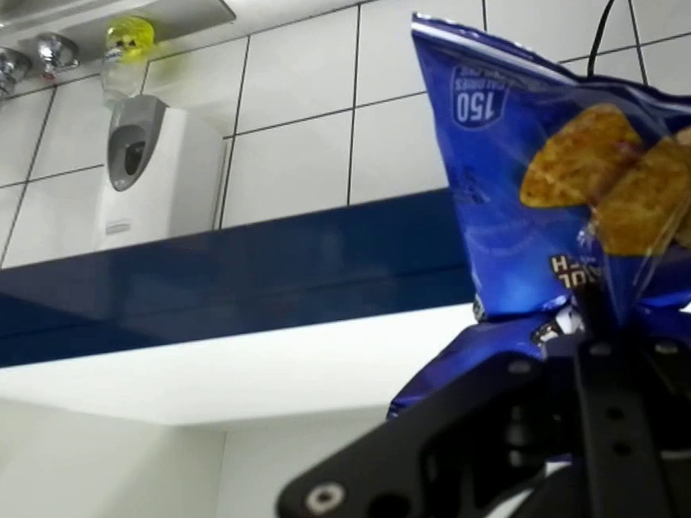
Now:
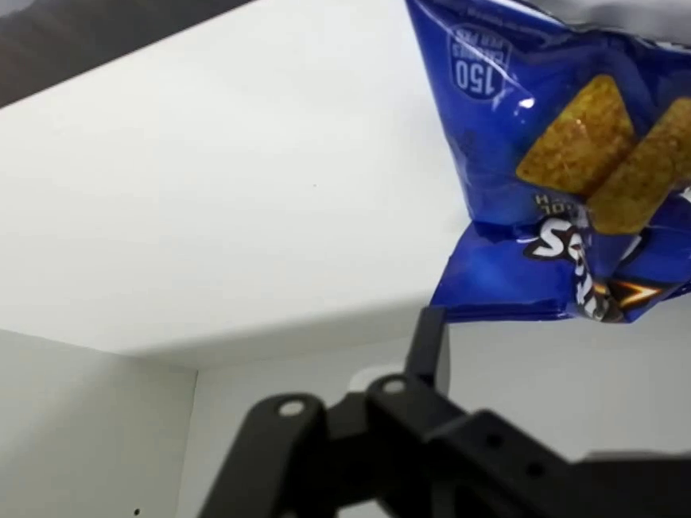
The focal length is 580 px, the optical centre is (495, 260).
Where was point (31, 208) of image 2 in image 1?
[203, 367]
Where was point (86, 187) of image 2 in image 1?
[252, 360]
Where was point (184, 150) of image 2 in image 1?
[331, 348]
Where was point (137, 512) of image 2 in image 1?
out of view
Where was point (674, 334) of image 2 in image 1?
hidden
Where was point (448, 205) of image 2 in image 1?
hidden
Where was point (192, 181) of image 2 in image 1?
[324, 358]
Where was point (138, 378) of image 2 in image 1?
[184, 446]
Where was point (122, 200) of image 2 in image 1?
[269, 364]
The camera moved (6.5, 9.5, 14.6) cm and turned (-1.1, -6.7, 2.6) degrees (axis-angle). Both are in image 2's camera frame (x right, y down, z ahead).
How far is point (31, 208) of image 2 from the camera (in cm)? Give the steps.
Same point in image 1: (203, 367)
Lens distortion: small
Corrected for the turn = (203, 367) rotated by (1.1, 6.7, -2.6) degrees = (289, 362)
Disparity in x = 289 - 31 = 258 px
Pixels from centre = 289 - 495 = -206 px
Depth = (focal length · move right - pixels from centre · move ahead) / disparity = (580 · 6.5 - (-206) · 14.6) / 258 = (3770 - (-3007.6)) / 258 = 6777.6 / 258 = 26.3 cm
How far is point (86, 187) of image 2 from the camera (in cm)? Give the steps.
Same point in image 1: (252, 360)
Lens distortion: small
Corrected for the turn = (252, 360) rotated by (1.1, 6.7, -2.6) degrees = (333, 354)
Disparity in x = 333 - 86 = 247 px
Pixels from centre = 333 - 495 = -162 px
Depth = (focal length · move right - pixels from centre · move ahead) / disparity = (580 · 6.5 - (-162) · 14.6) / 247 = (3770 - (-2365.2)) / 247 = 6135.2 / 247 = 24.8 cm
